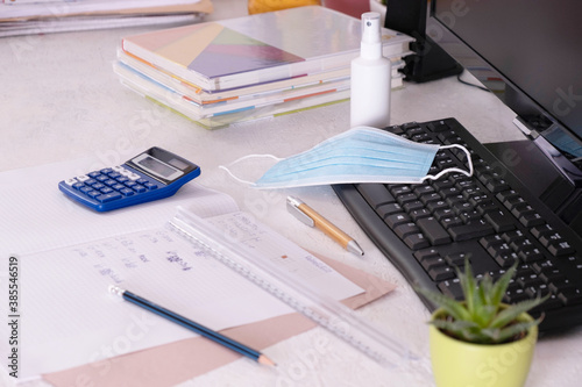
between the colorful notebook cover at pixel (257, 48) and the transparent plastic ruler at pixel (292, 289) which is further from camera The colorful notebook cover
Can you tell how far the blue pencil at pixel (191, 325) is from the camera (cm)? 92.8 centimeters
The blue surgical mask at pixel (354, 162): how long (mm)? 243 millimeters
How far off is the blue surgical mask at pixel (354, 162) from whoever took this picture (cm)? 114.1 centimeters
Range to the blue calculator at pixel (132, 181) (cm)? 114.3 centimeters
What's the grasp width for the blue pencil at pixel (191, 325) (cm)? 0.6 centimeters
